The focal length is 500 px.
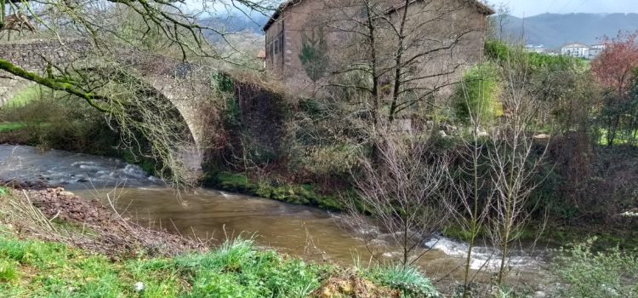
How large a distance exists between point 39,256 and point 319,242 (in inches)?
270

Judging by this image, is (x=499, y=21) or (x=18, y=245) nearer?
(x=18, y=245)

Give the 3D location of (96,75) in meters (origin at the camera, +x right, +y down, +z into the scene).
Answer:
(-4.47, -1.48, 10.02)

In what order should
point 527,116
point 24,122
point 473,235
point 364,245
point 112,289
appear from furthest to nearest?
point 24,122, point 364,245, point 527,116, point 473,235, point 112,289

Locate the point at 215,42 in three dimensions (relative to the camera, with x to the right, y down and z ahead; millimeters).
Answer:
(-2012, -2078, 9711)

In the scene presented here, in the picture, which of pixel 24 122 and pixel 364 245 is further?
pixel 24 122

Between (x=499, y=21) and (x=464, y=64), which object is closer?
(x=464, y=64)

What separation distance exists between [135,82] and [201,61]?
1.55 metres

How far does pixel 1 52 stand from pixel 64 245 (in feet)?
29.0

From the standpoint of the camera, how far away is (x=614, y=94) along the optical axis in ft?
42.6

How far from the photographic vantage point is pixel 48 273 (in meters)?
4.33

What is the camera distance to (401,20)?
1383 cm

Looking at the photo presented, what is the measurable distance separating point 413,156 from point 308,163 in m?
8.45

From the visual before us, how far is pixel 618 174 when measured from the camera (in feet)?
39.2

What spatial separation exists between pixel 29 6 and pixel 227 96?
40.1 feet

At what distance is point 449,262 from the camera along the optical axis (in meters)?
9.64

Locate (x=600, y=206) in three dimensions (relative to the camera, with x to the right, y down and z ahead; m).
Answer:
(6.72, 1.37, 11.92)

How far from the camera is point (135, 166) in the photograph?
61.0 feet

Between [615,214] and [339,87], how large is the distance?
26.8ft

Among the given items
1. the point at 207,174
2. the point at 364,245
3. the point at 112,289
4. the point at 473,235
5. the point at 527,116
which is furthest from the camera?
the point at 207,174

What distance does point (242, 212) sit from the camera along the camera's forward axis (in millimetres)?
13492

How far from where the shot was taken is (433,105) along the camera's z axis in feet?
43.2

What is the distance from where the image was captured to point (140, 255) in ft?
17.3
